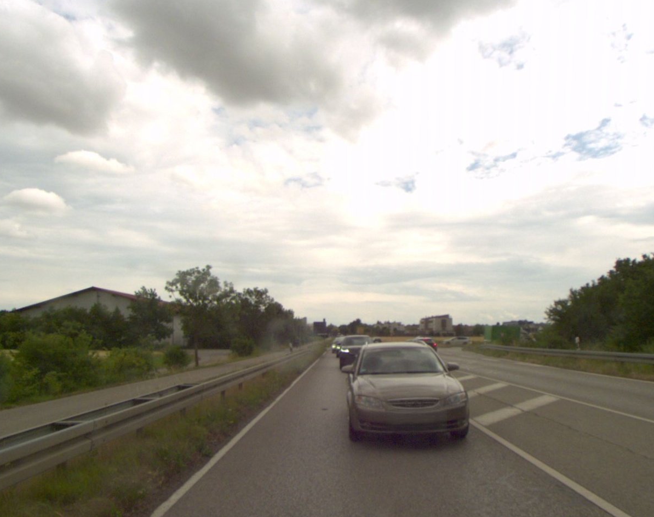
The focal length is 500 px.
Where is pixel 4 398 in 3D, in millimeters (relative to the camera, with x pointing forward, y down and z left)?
(13437, 3847, 8837)

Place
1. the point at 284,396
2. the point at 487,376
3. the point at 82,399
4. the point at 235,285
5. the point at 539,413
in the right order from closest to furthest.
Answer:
the point at 539,413, the point at 284,396, the point at 82,399, the point at 487,376, the point at 235,285

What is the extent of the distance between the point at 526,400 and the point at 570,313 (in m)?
28.6

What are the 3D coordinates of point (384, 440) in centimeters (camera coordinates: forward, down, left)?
(754, 287, -92)

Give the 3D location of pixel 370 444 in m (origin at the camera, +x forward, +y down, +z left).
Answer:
(7.29, 2.83, -0.68)

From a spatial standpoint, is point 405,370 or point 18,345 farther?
point 18,345

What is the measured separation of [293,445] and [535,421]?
463 cm

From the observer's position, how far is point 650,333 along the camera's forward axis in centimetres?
2549

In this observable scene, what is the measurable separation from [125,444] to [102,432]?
671mm

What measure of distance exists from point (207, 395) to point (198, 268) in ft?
85.2

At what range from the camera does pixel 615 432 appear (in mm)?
7595

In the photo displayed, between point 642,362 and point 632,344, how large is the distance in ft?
48.3

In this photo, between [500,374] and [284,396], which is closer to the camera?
[284,396]

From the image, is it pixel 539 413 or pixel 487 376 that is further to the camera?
pixel 487 376

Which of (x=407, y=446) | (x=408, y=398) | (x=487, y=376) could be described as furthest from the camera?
(x=487, y=376)

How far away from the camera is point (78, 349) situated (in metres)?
18.5

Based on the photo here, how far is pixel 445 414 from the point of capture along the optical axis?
6.71 metres

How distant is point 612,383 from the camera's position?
14.8 metres

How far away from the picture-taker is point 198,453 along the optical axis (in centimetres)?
638

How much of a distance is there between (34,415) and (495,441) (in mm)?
10536

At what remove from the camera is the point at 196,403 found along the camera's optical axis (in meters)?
8.48

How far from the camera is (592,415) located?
9279 mm

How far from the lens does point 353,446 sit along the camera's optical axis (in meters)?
7.23
